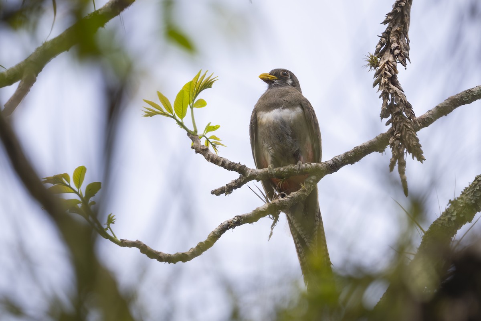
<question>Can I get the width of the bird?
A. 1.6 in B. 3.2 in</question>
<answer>B</answer>
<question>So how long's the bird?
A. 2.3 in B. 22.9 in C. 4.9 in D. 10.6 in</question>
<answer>D</answer>
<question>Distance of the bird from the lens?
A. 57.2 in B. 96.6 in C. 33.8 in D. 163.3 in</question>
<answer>C</answer>
